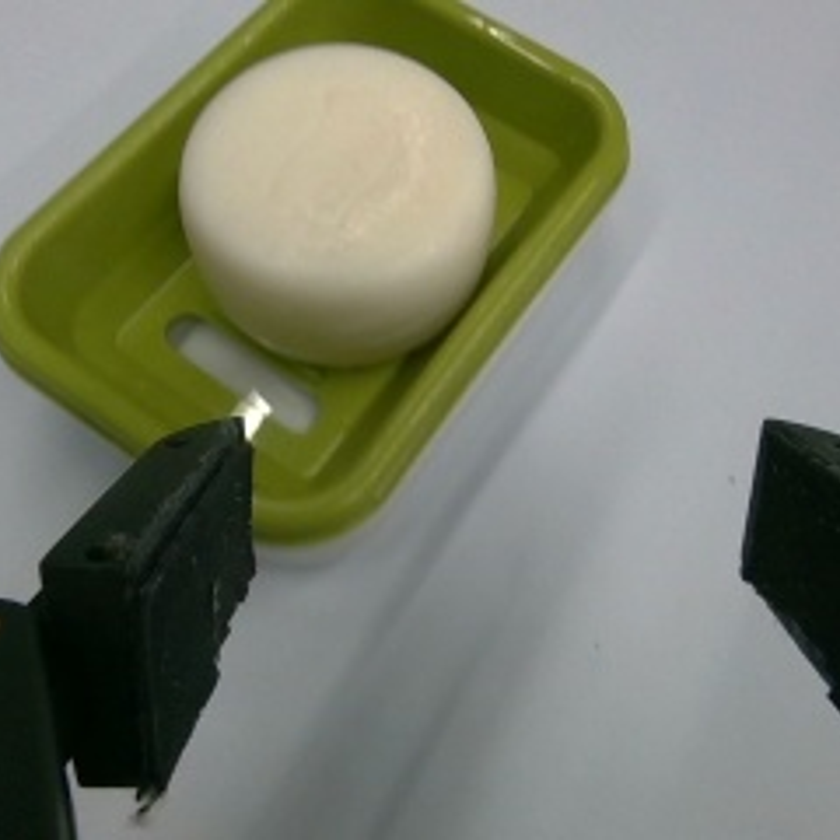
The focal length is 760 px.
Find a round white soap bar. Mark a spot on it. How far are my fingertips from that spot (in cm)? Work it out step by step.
Where the fingertips would meet: at (499, 471), depth ≈ 11.4 cm
Round white soap bar: at (337, 169), depth ≈ 15.2 cm
Forward = object depth − fingertip depth = 15.2 − 11.4 = 3.8 cm
Right of the fingertips ≈ -2.9 cm
Down from the fingertips ≈ -5.8 cm
Distance = √(forward² + right² + down²) = √(3.8² + (-2.9)² + (-5.8)²) = 7.5 cm
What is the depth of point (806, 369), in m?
0.197
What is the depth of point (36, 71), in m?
0.216
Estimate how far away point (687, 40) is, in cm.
23.5
